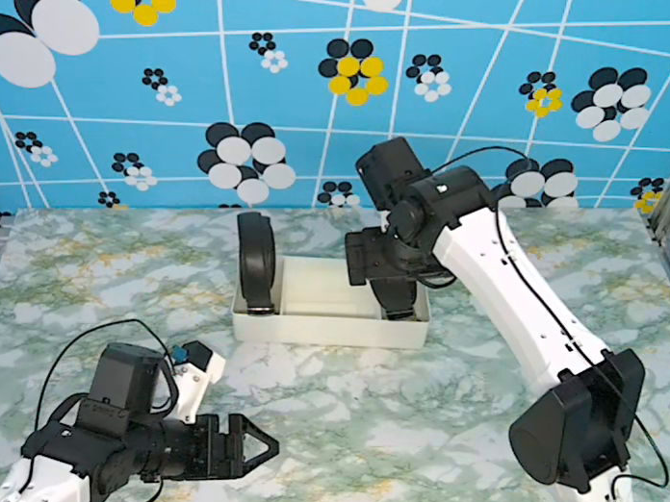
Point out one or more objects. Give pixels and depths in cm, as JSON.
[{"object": "long black leather belt", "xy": [258, 243], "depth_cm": 97.0}]
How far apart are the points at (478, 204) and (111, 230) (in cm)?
72.7
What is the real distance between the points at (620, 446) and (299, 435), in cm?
44.1
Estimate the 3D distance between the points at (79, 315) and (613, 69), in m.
0.884
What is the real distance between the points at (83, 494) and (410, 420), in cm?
53.5
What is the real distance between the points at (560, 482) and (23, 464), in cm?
46.8
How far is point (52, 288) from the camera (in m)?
1.145
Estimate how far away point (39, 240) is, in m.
1.208
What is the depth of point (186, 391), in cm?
77.2
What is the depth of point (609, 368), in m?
0.604
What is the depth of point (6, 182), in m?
1.205
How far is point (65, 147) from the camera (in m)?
1.157
